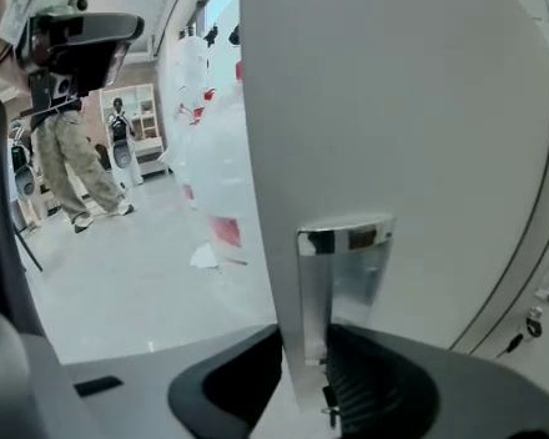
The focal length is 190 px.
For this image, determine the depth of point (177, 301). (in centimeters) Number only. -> 49.7
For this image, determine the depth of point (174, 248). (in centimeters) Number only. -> 77.9
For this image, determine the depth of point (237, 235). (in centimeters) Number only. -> 33.1
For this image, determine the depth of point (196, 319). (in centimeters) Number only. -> 43.0
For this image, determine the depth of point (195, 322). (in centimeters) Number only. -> 42.4
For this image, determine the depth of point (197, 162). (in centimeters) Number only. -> 30.6
